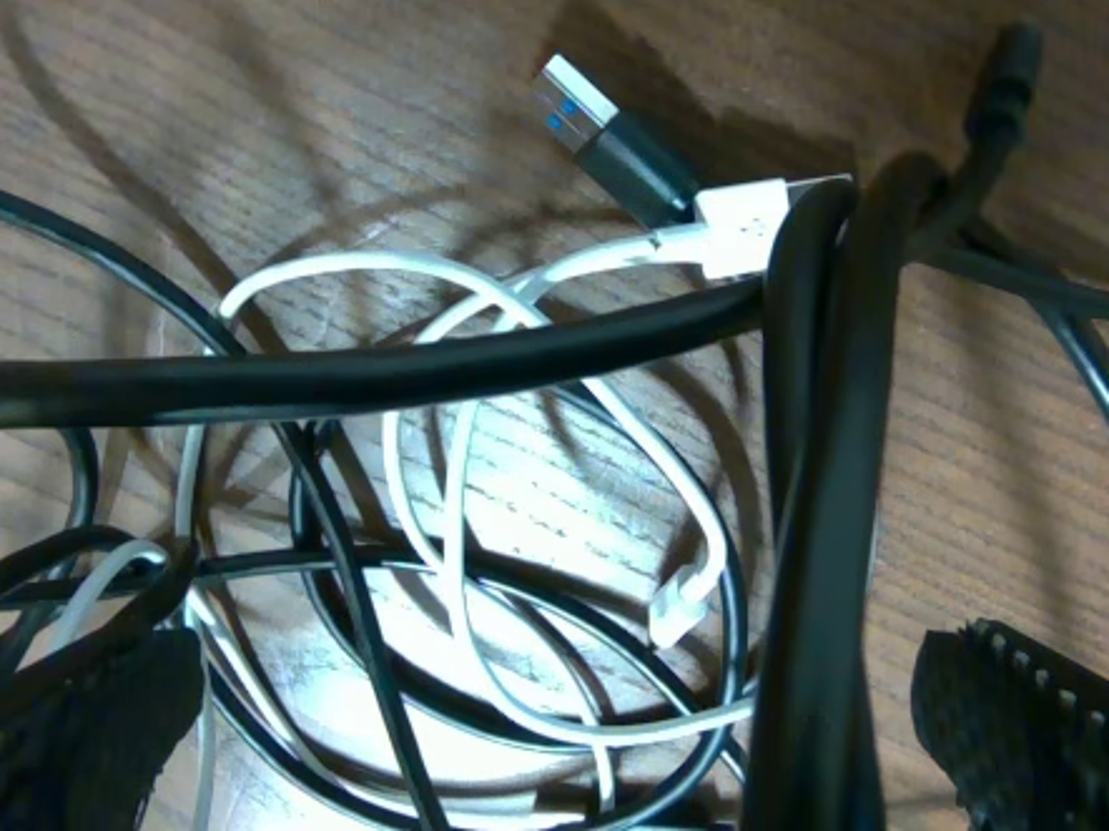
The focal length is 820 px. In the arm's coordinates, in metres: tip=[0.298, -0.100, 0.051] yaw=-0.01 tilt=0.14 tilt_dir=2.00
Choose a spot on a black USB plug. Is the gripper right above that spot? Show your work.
Black USB plug: at (651, 182)
Spot straight below the gripper: (576, 453)
Offset right in the image ≈ 0.011 m
Offset up in the image ≈ 0.051 m
Image right, in the arm's axes = (cos(yaw), sin(yaw)) = (cos(-0.01), sin(-0.01)) = (1.000, -0.010)
Image up, in the arm's axes = (-sin(yaw), cos(yaw)) = (0.010, 1.000)
Move = offset right × image right + offset up × image up = 0.011 × (1.000, -0.010) + 0.051 × (0.010, 1.000) = (0.012, 0.051) m
Target = tip + move = (0.298, -0.100) + (0.012, 0.051) = (0.310, -0.049) m
Distance to move = √(0.012² + 0.051²) = 0.052 m
Lined up (within 0.02 m)? 0.052 ≥ 0.02, so no
